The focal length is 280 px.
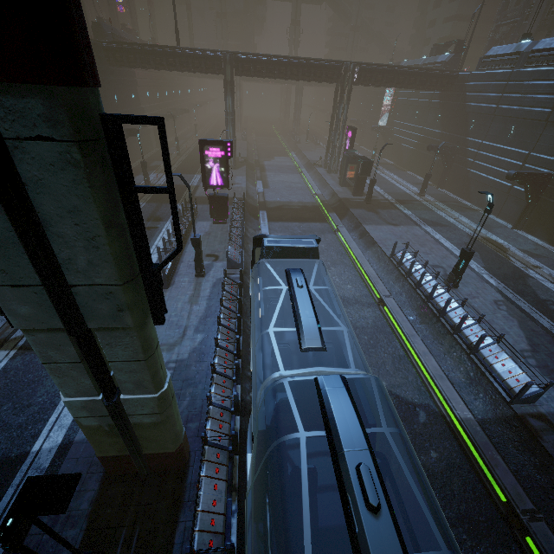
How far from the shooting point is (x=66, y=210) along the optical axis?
3.56m

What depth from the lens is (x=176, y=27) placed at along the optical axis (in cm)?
3031

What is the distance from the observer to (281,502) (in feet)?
19.7

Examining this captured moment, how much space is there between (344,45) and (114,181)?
321ft

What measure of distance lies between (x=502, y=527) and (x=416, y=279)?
36.9 feet

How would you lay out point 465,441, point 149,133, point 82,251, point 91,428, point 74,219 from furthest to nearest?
point 149,133, point 465,441, point 91,428, point 82,251, point 74,219

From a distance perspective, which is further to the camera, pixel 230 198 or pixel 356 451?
pixel 230 198

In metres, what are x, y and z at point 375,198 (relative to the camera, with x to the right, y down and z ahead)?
(10.63, -8.48, 29.97)

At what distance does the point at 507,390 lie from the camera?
10.6 m

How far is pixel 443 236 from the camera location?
74.5ft

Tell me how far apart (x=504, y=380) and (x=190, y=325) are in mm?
13189

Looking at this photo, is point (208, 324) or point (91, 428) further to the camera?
point (208, 324)

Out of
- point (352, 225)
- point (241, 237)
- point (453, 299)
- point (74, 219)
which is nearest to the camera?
point (74, 219)

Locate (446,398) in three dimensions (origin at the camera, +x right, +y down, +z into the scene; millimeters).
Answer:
(6615, 4754, 10828)

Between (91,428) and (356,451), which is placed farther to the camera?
(91,428)

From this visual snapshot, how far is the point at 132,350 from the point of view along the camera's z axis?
16.9 ft

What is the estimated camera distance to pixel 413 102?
135 feet

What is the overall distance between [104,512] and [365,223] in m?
23.4

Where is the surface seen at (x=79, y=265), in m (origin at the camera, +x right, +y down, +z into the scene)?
(-2.87, -0.17, 4.02)

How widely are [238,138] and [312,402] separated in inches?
2431

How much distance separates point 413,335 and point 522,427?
492cm

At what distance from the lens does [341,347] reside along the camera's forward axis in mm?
7855

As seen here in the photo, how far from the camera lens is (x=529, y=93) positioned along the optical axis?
24.3 meters
